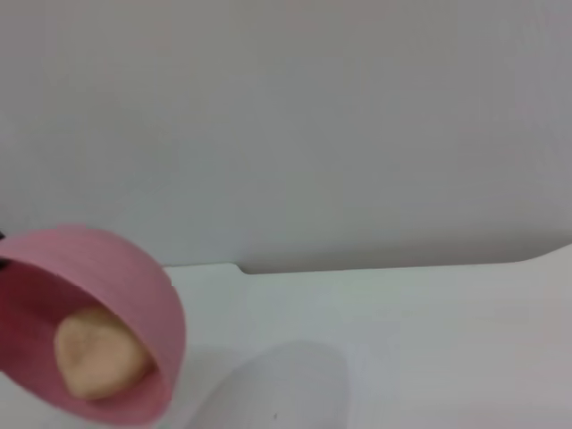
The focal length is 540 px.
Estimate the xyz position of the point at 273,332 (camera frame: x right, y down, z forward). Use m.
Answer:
(-0.017, 0.106, 0.491)

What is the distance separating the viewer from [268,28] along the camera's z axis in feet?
1.419

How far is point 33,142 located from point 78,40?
197 millimetres

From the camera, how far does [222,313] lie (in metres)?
0.562

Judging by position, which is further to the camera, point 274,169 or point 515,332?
point 274,169

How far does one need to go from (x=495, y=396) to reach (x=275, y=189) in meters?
0.290

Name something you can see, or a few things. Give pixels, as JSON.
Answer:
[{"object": "pastry", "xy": [96, 353]}, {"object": "pink bowl", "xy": [135, 305]}]

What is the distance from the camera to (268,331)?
49.7 centimetres

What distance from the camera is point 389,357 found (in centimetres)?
40.1

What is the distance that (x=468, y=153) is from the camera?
429 millimetres

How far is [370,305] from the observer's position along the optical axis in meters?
0.463

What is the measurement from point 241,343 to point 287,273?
13.8 centimetres

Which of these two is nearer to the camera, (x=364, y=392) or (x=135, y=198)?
(x=364, y=392)

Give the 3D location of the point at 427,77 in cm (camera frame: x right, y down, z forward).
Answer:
(10.0, -10.3, 40.3)

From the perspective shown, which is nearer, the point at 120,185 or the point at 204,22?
the point at 204,22

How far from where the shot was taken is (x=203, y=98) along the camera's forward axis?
20.18 inches

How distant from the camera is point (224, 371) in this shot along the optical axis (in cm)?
47.6

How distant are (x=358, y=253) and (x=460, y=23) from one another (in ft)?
0.829
